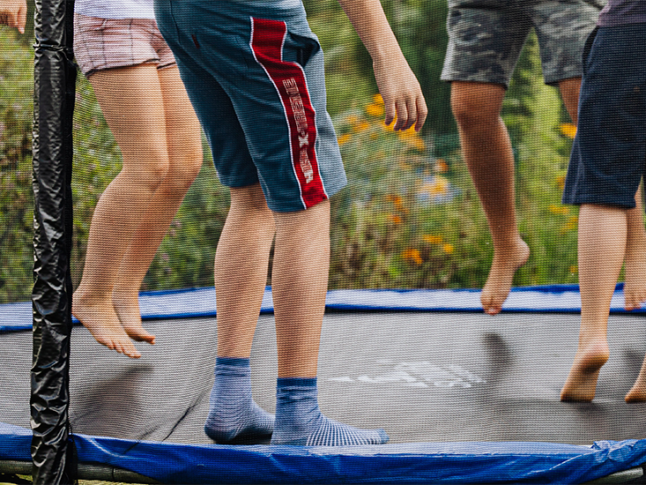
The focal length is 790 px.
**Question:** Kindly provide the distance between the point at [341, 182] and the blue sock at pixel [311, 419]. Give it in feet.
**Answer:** 1.5 feet.

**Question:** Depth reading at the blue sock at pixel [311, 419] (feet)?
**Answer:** 5.0 feet.

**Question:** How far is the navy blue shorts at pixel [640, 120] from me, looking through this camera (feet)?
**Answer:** 4.9 feet.

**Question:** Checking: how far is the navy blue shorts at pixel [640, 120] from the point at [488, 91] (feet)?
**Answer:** 1.0 feet.

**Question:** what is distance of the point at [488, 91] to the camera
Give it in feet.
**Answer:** 5.0 feet.

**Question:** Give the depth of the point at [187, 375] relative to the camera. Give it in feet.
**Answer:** 5.1 feet.

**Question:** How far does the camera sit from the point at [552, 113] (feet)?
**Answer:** 5.1 feet.

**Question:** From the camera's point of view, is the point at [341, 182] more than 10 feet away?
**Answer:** No.

